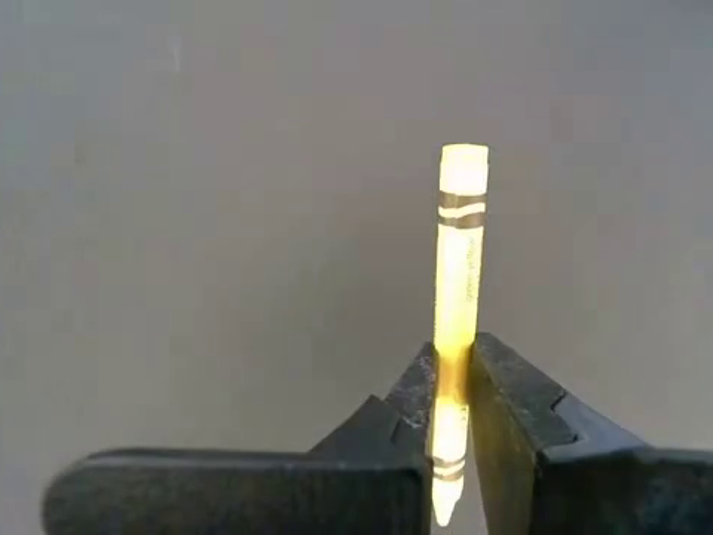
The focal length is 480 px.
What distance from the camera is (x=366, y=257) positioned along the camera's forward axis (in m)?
0.17

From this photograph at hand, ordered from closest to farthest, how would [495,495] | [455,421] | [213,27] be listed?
[495,495], [455,421], [213,27]

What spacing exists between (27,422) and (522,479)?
0.17 meters

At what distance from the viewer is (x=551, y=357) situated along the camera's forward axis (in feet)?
0.57

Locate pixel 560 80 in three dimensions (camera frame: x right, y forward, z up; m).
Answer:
(0.075, 0.172, 0.069)

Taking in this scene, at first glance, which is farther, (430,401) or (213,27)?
(213,27)

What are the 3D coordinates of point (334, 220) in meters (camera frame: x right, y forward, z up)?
(-0.007, 0.171, 0.016)

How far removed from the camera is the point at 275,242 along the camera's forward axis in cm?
17.1

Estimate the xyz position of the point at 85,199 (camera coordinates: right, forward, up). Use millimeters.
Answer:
(-92, 169, 23)

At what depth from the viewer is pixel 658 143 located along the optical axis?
173 millimetres

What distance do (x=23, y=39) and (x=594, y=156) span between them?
203 mm

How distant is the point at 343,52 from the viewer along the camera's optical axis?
0.559 ft

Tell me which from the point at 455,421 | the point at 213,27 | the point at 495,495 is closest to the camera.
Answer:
the point at 495,495

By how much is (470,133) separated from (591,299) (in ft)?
0.25

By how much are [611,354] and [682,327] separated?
30mm

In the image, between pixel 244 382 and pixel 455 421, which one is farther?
pixel 244 382

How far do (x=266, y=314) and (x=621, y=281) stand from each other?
131 millimetres

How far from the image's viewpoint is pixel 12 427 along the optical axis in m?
0.17

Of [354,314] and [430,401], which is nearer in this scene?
[430,401]

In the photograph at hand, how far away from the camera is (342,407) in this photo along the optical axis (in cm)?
17.2

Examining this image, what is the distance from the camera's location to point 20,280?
169 millimetres

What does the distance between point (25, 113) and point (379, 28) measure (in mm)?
124

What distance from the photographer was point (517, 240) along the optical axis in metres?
0.17
